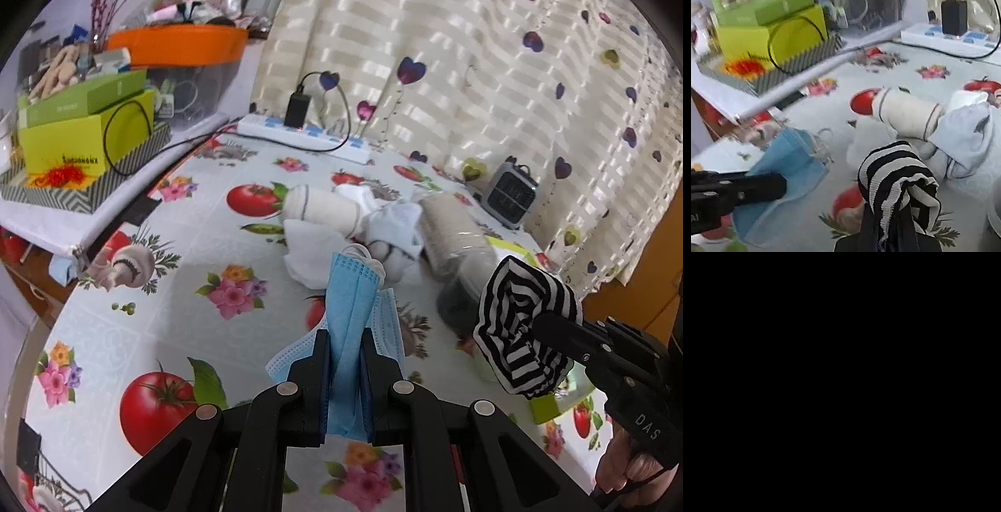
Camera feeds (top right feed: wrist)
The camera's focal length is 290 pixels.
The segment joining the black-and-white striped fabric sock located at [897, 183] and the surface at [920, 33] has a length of twenty inches.
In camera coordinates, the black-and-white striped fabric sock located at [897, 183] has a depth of four inches.
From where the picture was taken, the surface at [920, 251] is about three inches away.
